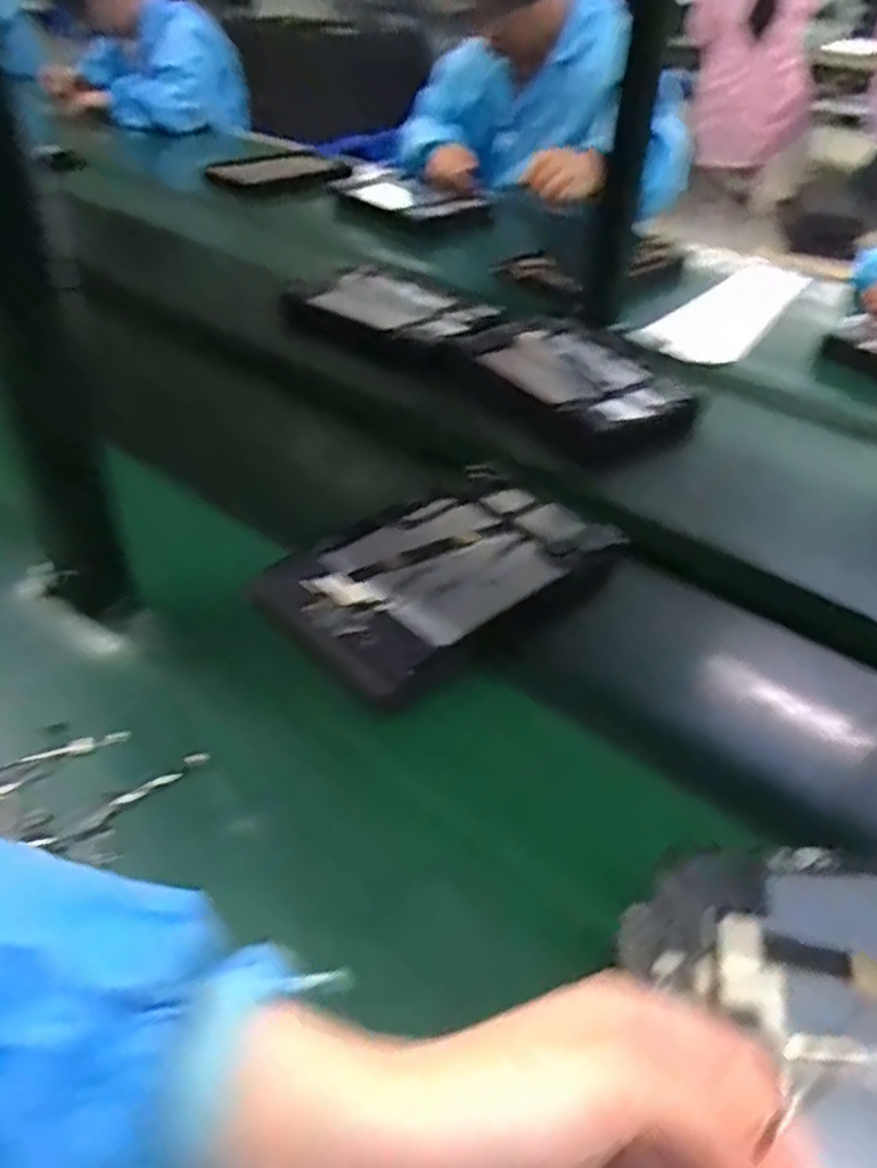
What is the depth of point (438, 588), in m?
0.62
